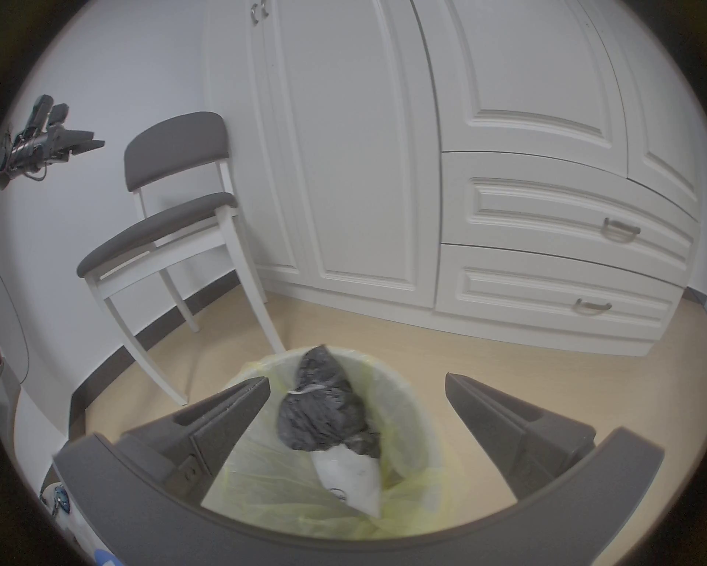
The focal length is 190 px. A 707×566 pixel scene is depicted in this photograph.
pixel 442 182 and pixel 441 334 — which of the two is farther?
pixel 441 334

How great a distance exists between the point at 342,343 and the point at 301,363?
1.126 ft

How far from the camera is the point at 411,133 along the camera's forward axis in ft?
0.975

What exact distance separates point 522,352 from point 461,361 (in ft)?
0.589

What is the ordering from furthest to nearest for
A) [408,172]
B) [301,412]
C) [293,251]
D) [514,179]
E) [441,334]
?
[293,251]
[441,334]
[408,172]
[514,179]
[301,412]

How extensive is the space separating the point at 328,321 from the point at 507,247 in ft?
1.771

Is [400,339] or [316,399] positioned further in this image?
[400,339]

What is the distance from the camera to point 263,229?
2.102 ft

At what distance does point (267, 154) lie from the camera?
46.5 cm

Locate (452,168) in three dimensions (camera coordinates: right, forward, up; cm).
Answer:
(18.2, 29.7, 21.1)

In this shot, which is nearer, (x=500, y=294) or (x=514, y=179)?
(x=514, y=179)

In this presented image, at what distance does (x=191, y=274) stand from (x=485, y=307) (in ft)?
3.795

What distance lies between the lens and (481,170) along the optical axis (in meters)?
0.272

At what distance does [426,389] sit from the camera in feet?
1.233

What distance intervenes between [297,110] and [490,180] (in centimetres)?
46.0

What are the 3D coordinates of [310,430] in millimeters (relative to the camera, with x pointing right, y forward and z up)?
(-41, 153, -142)

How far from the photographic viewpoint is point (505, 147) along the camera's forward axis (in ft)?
0.758

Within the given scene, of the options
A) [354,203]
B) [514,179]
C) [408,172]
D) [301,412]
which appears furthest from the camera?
[354,203]

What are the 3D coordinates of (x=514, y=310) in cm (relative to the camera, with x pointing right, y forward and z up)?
(37.7, 36.3, -6.3)

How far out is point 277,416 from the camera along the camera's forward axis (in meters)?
0.191

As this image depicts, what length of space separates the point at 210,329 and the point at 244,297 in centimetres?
23.0

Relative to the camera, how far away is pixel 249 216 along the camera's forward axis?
0.645m

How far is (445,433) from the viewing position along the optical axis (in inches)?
11.15
